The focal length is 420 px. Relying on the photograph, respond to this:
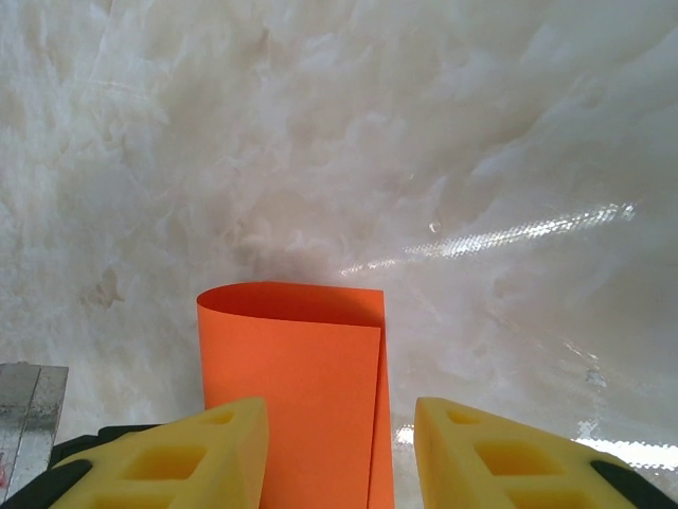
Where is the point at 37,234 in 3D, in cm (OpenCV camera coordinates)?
(-28.0, -2.2, 38.2)

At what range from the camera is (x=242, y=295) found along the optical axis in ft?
0.647

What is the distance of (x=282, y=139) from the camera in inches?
7.07

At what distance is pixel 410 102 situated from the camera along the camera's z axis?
14.2 cm

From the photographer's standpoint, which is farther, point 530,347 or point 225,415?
point 530,347

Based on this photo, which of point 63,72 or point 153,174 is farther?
point 63,72

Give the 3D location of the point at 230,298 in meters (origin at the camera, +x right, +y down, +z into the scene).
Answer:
(-0.051, 0.019, 0.196)

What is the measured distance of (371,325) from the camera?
0.164 metres

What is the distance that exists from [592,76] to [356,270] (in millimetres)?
98

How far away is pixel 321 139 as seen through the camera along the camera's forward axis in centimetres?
16.7

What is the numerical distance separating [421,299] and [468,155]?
0.170ft

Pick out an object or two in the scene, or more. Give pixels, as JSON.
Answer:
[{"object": "paper", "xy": [297, 370]}]

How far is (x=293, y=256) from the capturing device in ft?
0.607

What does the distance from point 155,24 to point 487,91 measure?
0.192m

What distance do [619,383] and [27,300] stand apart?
0.509 m

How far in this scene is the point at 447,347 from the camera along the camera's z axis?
0.146m

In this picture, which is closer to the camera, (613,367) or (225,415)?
(225,415)

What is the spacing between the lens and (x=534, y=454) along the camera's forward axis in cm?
6.8
